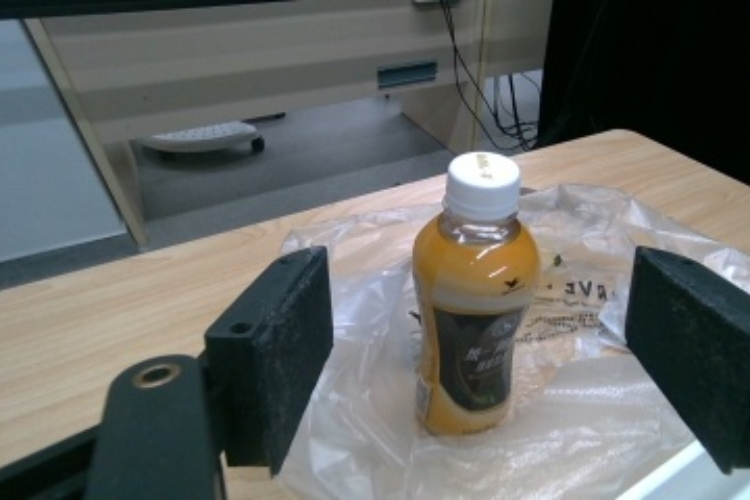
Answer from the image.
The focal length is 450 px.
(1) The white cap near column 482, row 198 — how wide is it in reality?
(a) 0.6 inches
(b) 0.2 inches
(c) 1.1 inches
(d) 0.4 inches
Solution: c
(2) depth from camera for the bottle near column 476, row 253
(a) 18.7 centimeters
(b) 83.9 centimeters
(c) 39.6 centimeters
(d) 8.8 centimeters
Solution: a
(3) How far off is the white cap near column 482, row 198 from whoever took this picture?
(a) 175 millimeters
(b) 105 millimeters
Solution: a
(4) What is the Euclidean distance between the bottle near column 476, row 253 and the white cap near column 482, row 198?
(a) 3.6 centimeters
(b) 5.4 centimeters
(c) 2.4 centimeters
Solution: c
